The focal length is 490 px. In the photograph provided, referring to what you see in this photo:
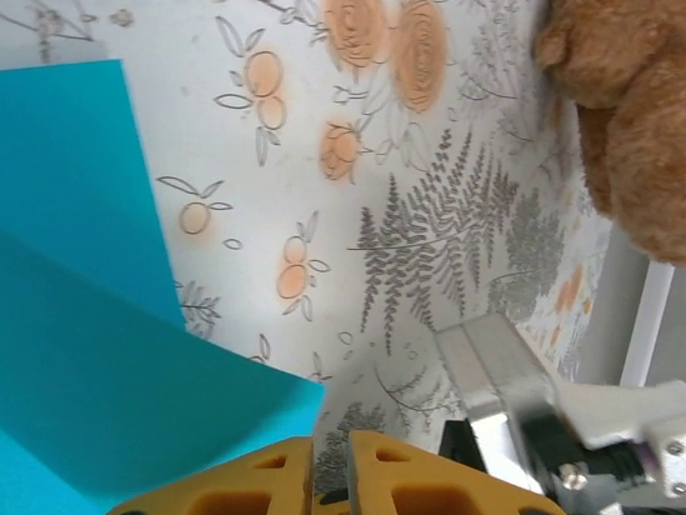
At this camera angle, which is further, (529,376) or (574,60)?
(574,60)

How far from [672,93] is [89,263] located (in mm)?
257

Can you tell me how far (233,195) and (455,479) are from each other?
0.290 feet

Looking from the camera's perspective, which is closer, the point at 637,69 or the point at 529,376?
the point at 529,376

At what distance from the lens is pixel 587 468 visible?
0.390 ft

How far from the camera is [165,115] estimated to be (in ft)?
0.358

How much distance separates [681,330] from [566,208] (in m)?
0.315

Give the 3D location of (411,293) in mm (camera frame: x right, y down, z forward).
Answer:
(30, 16, 219)

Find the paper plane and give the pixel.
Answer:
(53, 350)

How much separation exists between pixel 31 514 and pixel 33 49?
3.62 inches

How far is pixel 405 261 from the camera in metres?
0.208

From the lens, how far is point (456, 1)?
0.650 feet

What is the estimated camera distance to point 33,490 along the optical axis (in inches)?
3.79

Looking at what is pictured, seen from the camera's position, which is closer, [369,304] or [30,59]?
[30,59]

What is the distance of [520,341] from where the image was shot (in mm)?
139

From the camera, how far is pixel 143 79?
0.339 feet

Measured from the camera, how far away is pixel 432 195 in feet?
0.706

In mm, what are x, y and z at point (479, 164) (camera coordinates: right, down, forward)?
(67, -46, 246)
